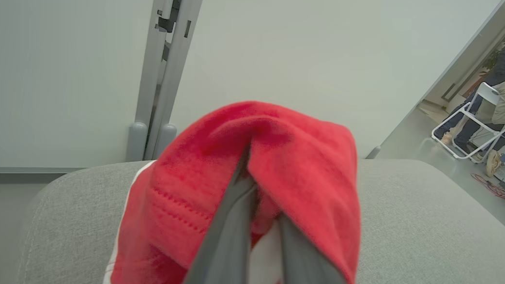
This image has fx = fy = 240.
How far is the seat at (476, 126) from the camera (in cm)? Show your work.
True span ≈ 44.8 cm
Edges: (459, 109), (494, 145)
Apparent span = √((494 - 459)² + (145 - 109)²) = 50 px
Depth = focal length × true span / apparent span = 240 × 44.8 / 50 = 215.0 cm
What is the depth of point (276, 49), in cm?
57.5
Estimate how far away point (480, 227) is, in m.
0.55
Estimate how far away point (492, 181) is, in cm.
209.4
